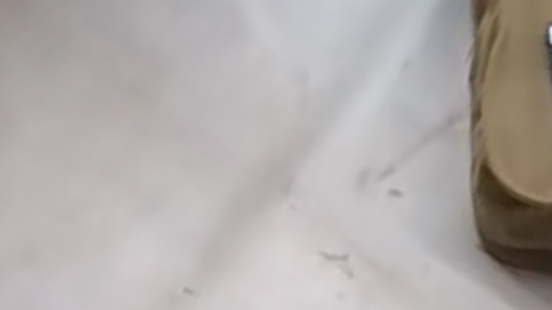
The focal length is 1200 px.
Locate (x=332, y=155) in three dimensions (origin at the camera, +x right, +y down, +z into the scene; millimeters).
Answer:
(24, 0, 515)

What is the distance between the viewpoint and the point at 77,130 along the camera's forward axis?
0.54 metres

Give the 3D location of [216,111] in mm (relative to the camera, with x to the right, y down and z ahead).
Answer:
(-26, -19, 536)

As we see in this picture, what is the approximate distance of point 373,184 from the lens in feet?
1.66

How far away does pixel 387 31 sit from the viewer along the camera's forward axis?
1.828 feet

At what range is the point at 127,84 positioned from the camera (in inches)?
21.60

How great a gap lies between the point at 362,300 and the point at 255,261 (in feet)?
0.15

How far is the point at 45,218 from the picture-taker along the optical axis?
0.52 meters

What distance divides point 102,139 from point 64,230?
46 millimetres

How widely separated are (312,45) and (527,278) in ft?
0.51

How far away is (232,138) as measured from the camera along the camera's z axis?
20.71 inches

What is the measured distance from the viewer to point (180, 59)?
0.56m

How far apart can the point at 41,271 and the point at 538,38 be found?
0.736ft

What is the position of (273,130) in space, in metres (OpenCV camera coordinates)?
(-0.001, -0.011, 0.526)

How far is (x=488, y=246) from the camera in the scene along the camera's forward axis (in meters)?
0.47

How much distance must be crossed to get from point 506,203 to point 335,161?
88 mm

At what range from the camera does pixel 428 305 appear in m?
0.47

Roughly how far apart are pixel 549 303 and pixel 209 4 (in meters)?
0.22
